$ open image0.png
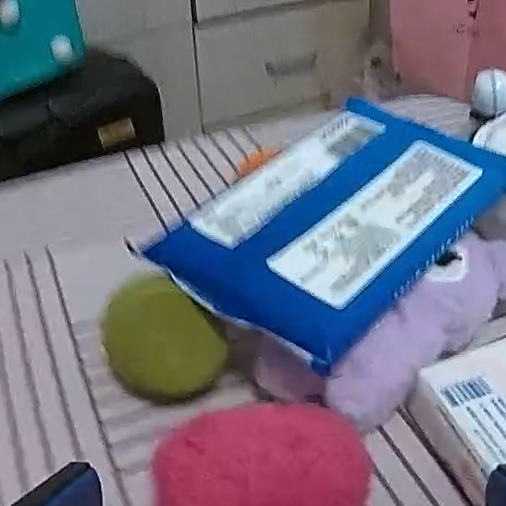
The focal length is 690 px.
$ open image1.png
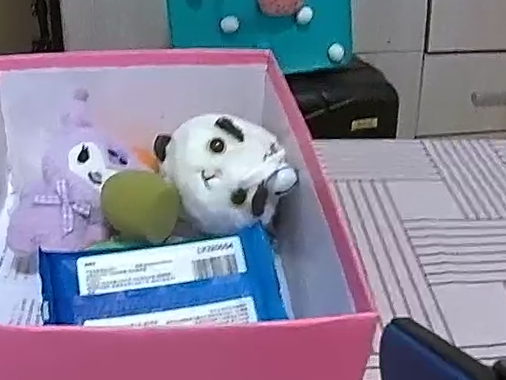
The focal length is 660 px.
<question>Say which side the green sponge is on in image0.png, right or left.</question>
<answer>left</answer>
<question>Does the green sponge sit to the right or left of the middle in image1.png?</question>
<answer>left</answer>
